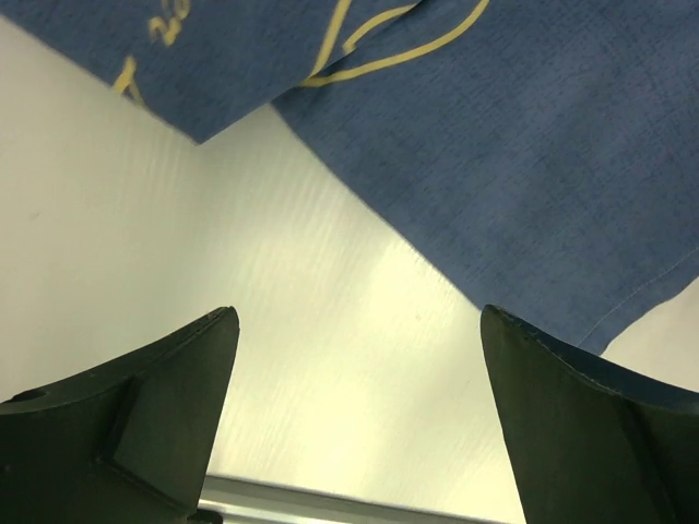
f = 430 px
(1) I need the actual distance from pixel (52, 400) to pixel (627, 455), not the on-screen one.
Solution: Approximately 9.4 cm.
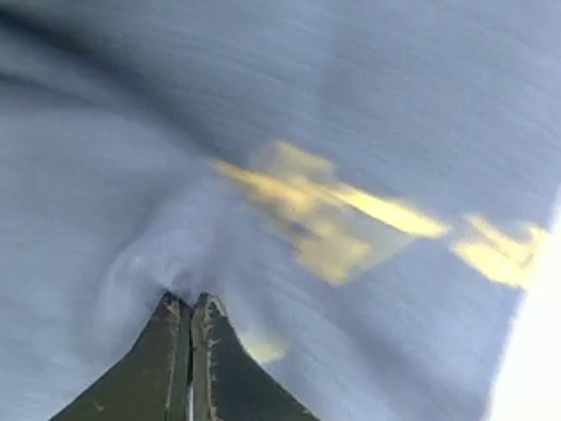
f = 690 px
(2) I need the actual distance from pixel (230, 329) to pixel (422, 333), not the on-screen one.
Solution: Approximately 9.7 cm.
